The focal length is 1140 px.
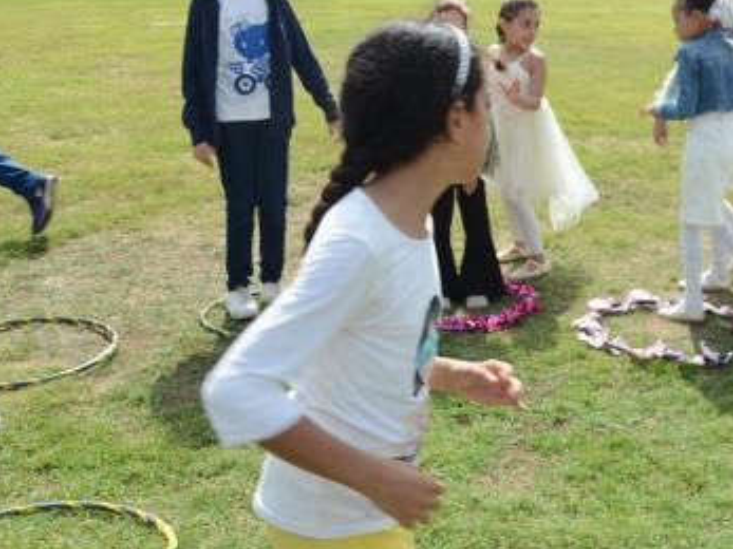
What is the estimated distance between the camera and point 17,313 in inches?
327

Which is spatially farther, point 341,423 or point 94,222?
point 94,222

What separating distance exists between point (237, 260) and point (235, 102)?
1.09 meters

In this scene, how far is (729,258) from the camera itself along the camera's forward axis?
8.56 m

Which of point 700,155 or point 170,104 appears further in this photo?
point 170,104

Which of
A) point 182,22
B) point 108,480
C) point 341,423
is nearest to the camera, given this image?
point 341,423

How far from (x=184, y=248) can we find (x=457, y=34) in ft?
23.0

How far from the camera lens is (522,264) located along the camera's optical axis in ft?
29.5

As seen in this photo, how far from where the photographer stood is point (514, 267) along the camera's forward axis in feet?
29.4

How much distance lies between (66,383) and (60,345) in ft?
2.46

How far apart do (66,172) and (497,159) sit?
548cm

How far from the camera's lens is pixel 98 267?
927 centimetres

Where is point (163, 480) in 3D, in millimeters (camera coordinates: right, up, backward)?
(-984, -1009, -5760)

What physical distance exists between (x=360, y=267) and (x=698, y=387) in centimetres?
438

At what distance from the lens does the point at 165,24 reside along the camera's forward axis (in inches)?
979

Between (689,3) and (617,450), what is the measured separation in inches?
116

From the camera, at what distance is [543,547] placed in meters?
4.92

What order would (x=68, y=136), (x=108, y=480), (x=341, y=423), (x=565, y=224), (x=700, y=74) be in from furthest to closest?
(x=68, y=136)
(x=565, y=224)
(x=700, y=74)
(x=108, y=480)
(x=341, y=423)

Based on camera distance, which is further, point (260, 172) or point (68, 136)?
point (68, 136)

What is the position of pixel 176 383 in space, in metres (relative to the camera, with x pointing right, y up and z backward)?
(-1.12, -0.64, -6.95)

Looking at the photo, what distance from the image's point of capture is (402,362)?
9.61 ft

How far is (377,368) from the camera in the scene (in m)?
2.90

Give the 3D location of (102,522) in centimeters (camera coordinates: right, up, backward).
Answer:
(-119, -113, -540)
